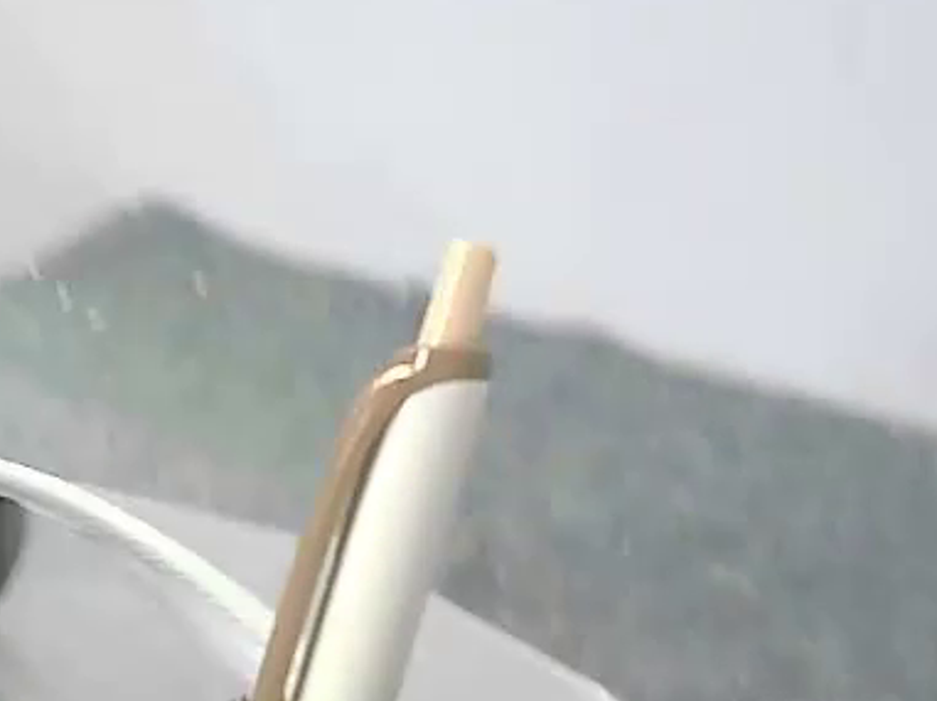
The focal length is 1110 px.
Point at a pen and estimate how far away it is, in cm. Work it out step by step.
Pixel: (372, 547)
Edge pixels: (265, 656), (397, 696)
Size in the image = √((397 - 265)² + (696 - 656)²) = 138 px
Physical size ≈ 1.6 cm
Distance from the camera = focal length · physical size / size in the image = 1110 · 1.6 / 138 = 12.9 cm
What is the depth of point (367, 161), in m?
0.680
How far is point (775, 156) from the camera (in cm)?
51.3
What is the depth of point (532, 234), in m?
0.635
